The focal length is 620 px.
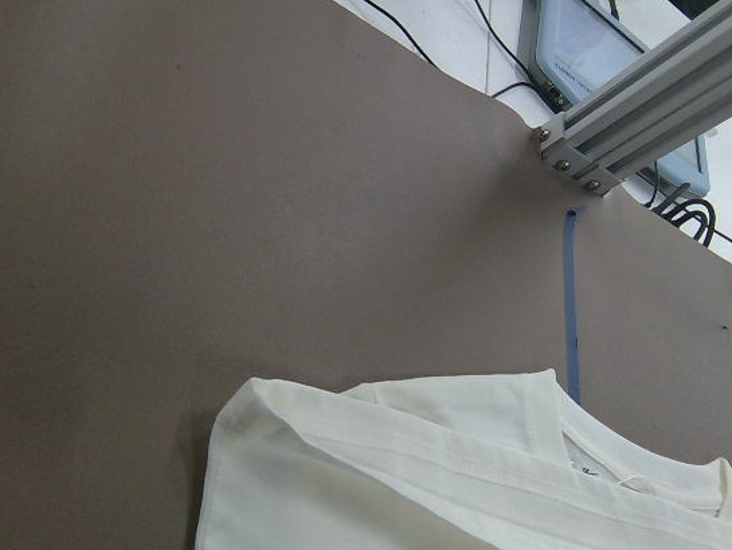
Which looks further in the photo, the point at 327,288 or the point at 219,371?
the point at 327,288

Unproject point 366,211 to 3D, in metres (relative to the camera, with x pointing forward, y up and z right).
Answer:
(0.340, 0.034, 0.000)

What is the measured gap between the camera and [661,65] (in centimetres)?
37.9

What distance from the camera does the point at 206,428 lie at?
247 mm

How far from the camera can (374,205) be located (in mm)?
345

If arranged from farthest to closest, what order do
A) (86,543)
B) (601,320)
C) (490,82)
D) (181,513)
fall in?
(490,82), (601,320), (181,513), (86,543)

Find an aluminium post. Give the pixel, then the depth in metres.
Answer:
[662, 82], 0.381 metres

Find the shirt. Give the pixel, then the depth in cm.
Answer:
(474,500), 30.4 cm

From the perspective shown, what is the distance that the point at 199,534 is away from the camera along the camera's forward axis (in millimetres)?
229

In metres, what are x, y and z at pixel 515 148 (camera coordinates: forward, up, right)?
(0.445, 0.090, 0.107)

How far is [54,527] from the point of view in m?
0.206

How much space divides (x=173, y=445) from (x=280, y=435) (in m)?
0.043

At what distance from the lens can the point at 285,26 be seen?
361 millimetres

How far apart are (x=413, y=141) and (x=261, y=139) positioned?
10.7 cm

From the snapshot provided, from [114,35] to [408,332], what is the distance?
203 mm

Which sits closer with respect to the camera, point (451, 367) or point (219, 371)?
point (219, 371)

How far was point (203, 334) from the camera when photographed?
261 mm

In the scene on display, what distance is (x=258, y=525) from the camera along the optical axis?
0.242 metres

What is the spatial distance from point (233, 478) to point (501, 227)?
0.776ft
